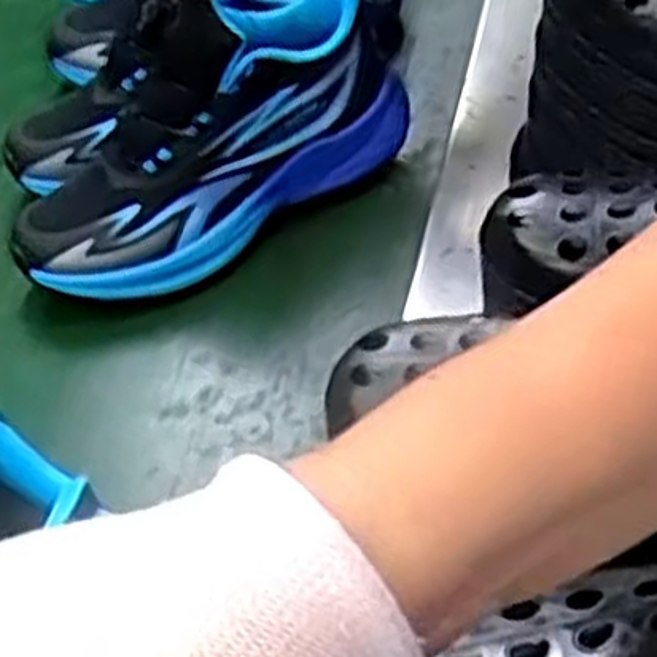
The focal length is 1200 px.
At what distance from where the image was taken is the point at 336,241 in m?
0.723

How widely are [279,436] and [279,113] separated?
186mm

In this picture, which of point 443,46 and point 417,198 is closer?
point 417,198

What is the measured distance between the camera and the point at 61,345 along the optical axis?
694 millimetres

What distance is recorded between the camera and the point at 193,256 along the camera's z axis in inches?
25.98

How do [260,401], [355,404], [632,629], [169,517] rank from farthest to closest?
[260,401]
[355,404]
[632,629]
[169,517]

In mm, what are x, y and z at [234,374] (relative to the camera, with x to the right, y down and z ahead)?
(-49, 24, 625)

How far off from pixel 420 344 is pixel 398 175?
12.83 inches

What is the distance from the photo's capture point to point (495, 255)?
0.472m

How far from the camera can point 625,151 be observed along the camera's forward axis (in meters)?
0.553

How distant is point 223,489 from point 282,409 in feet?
1.230

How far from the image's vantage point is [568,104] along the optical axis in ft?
1.839

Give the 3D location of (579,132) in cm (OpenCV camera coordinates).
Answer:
(11.7, -9.1, 56.3)

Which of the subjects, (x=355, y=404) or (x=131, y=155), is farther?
(x=131, y=155)

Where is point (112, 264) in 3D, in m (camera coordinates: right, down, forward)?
(-0.120, -0.035, 0.655)

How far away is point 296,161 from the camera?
2.211 ft

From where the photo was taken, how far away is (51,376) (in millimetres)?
692

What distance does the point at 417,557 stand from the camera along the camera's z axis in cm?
21.4

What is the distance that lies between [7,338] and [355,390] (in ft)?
1.073

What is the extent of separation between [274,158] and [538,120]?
152mm

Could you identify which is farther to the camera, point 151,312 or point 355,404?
point 151,312

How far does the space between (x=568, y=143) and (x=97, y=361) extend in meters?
0.296

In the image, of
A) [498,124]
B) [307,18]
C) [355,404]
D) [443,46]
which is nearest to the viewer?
[355,404]
